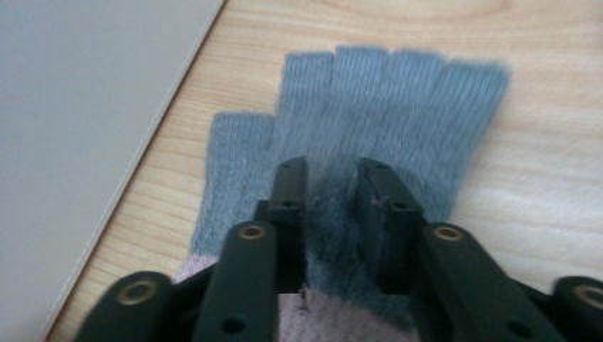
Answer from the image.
(1) Where along the depth axis is point column 343, row 174, counting from the camera?
A. 20.5 centimeters B. 10.6 centimeters
Solution: B. 10.6 centimeters
(2) How far is point column 276, row 224 from where the picture was taken?
A. 7.5 centimeters B. 2.8 centimeters C. 4.6 centimeters D. 1.7 centimeters
Solution: A. 7.5 centimeters
(3) Depth of point column 199, row 104 from the viewer?
A. 25.1 centimeters B. 16.2 centimeters
Solution: B. 16.2 centimeters
(4) Point column 559, row 187 and point column 434, row 280: which one is nearer to the camera?
A. point column 434, row 280 B. point column 559, row 187
Solution: A. point column 434, row 280
(5) distance camera point column 528, row 144
A. 46.8 centimeters B. 23.2 centimeters C. 5.7 centimeters D. 11.5 centimeters
Solution: D. 11.5 centimeters
(6) Could you estimate how far point column 541, row 109 is from the camera?
A. 11.9 centimeters B. 17.3 centimeters
Solution: A. 11.9 centimeters
